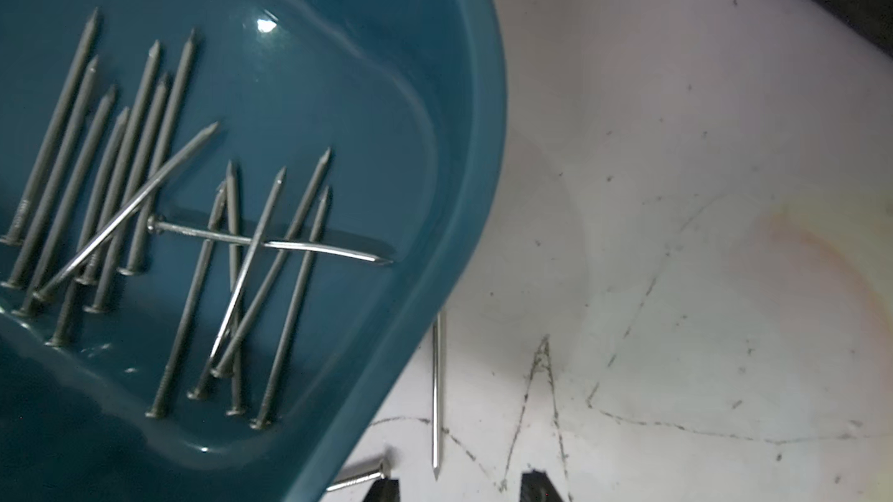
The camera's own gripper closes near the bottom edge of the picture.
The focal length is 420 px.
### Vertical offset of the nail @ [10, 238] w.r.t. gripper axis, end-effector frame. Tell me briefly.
3.4 centimeters up in the tool frame.

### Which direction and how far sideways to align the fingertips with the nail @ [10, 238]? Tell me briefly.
About 14.2 centimeters left, I think.

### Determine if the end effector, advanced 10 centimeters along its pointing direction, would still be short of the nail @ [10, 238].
nope

